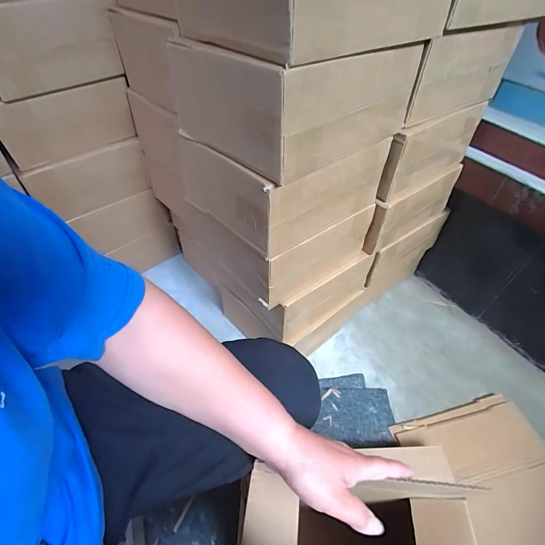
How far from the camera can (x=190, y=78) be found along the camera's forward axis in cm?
47.8

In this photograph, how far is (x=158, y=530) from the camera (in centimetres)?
58.1

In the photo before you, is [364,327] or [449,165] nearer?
[449,165]

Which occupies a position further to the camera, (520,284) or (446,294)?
(446,294)

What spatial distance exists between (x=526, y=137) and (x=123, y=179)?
851 millimetres

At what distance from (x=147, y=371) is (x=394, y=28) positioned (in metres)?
0.458

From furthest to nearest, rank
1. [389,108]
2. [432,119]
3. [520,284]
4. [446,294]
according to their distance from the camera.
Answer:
1. [446,294]
2. [520,284]
3. [432,119]
4. [389,108]

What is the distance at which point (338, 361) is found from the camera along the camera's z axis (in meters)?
0.823

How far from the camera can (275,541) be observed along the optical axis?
365 mm

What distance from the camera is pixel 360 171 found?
0.532 metres

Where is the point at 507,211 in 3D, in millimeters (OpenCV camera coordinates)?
(484, -125, 709)

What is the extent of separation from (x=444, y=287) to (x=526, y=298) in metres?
0.190

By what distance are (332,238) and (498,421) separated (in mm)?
559

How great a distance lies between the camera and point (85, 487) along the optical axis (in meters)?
0.311

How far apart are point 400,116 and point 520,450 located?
2.310 ft

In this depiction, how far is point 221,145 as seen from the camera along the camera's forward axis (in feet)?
1.579

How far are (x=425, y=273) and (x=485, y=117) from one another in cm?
42.6

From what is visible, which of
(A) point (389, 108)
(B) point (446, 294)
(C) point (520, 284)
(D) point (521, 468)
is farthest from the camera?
(B) point (446, 294)

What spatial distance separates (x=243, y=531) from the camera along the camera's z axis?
370 millimetres

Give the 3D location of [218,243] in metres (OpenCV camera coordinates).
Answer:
(-0.107, -0.057, 0.668)

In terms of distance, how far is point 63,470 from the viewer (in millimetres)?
300

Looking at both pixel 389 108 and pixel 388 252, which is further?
pixel 388 252

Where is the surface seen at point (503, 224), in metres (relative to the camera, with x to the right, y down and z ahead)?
(0.519, -0.107, 0.773)
